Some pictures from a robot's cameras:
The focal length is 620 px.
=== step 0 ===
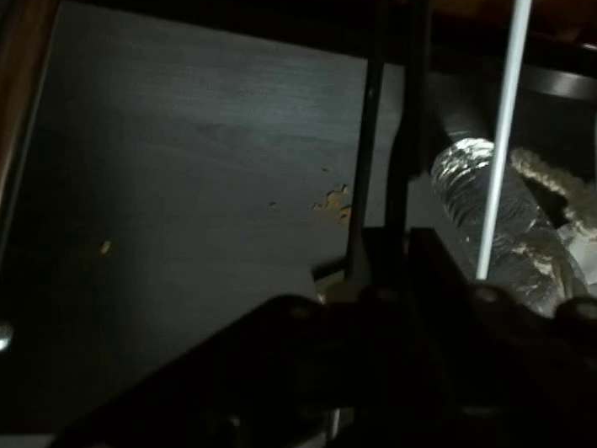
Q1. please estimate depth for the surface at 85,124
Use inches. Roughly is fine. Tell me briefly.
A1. I'd estimate 17 in.

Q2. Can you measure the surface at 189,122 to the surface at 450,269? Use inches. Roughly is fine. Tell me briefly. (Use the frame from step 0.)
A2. 14 in

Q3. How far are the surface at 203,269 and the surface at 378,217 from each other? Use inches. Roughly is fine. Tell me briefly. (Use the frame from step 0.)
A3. 7 in or so.

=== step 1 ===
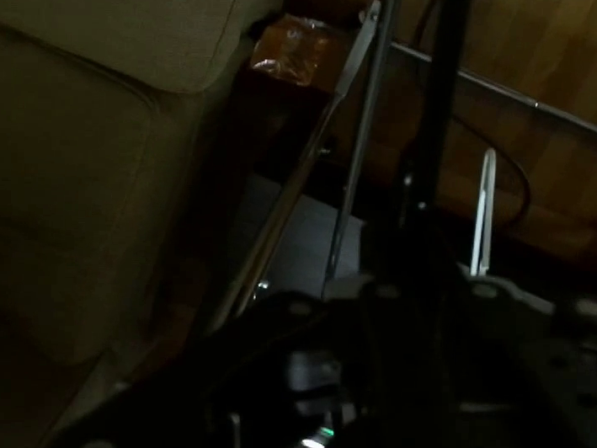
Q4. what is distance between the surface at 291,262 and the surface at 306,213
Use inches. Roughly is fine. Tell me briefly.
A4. That's roughly 3 in.

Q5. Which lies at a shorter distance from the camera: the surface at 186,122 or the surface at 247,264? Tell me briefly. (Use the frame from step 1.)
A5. The surface at 247,264 is the nearer one.

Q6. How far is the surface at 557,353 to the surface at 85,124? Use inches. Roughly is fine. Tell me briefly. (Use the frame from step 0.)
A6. approx 16 in

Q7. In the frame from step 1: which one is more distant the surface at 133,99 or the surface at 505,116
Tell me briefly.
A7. The farther one is the surface at 505,116.

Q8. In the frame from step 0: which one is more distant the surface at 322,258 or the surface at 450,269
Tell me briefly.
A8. The surface at 322,258 is farther.

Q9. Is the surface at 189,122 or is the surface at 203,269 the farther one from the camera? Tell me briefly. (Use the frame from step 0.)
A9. The surface at 203,269 sits farther back.

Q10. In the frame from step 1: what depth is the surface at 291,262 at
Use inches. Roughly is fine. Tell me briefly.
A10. About 35 in.

